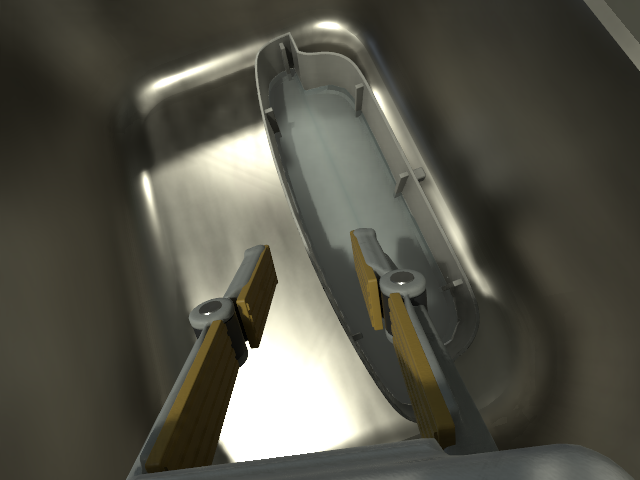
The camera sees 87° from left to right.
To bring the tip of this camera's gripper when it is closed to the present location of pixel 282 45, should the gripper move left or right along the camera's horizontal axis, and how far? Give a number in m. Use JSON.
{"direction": "left", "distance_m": 0.032}

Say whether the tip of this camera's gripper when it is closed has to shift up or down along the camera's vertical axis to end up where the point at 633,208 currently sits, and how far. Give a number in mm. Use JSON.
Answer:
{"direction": "up", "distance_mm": 31}

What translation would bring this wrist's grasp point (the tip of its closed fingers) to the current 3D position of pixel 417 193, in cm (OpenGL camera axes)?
(8.3, 5.4, -10.1)

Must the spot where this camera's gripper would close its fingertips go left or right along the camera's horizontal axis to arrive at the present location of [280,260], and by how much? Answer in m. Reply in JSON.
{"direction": "left", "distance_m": 0.034}

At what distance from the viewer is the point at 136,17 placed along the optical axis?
323 millimetres

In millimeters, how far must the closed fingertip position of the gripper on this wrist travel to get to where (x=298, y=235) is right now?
153

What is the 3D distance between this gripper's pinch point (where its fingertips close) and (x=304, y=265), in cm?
14.3

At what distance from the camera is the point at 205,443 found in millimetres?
93

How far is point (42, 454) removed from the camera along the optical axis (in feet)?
0.584

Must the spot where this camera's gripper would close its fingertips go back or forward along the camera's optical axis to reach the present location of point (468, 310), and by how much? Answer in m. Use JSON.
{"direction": "forward", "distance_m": 0.079}

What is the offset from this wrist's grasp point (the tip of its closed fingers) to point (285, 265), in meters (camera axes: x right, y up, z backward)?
(-0.029, -0.008, -0.144)

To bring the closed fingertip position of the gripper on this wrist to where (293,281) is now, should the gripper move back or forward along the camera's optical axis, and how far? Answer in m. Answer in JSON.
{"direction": "forward", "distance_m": 0.140}

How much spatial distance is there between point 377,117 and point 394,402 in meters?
0.230

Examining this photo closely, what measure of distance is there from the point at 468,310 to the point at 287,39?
0.291 metres

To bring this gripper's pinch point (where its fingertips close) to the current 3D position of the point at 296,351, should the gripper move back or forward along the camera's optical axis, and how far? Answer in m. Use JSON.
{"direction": "forward", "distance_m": 0.123}

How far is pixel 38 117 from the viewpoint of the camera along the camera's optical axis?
0.270 meters

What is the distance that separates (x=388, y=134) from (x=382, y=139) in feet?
0.064

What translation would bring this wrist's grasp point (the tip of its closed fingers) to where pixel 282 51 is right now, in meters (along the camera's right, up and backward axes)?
(-0.032, 0.197, -0.151)

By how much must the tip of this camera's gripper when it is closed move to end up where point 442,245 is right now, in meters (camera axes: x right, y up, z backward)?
(0.099, 0.012, -0.090)

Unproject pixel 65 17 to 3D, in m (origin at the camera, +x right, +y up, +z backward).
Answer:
(-0.223, 0.195, -0.295)
